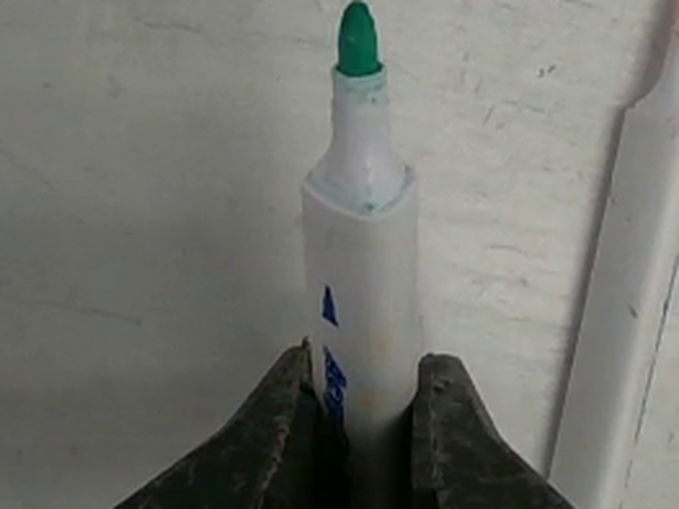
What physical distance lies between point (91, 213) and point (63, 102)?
1.6 cm

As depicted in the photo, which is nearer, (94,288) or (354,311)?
(354,311)

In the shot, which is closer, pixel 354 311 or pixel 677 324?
pixel 354 311

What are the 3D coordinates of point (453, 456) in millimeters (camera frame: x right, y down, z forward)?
(11, 20, 100)

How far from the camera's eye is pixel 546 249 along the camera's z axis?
157 mm

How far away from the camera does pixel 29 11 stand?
0.14 meters

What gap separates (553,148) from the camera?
5.99 inches

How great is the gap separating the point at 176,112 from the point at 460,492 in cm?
7.7

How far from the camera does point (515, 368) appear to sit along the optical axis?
0.16m

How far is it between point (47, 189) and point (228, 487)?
6.9 cm

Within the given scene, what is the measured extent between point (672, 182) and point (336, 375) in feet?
0.21

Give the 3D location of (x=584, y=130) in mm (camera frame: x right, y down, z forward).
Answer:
(37, -19, 152)

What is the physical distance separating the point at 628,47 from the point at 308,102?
0.05 metres

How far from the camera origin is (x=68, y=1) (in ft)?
0.46

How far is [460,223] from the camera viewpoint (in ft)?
0.51

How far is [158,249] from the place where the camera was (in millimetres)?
152

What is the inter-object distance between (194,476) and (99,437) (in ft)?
0.23

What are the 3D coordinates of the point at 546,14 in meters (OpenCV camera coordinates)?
(0.030, -0.035, 0.146)

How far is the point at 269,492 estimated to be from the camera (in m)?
0.09

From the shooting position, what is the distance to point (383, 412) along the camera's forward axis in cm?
12.1

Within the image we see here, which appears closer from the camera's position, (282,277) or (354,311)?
(354,311)
